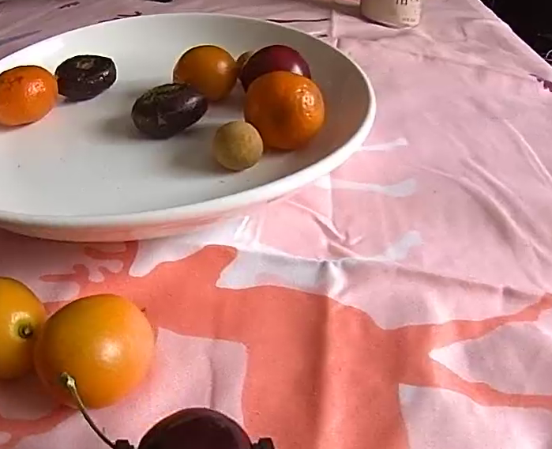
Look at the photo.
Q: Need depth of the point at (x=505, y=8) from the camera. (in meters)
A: ~2.338 m
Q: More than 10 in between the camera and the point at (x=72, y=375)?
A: No
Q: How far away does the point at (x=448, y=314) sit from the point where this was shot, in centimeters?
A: ~18.5 cm
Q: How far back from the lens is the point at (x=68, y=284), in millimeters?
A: ~186 mm
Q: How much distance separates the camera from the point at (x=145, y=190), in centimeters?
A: ~22.7 cm
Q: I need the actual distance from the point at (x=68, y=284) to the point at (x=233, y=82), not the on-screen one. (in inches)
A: ~6.3 in
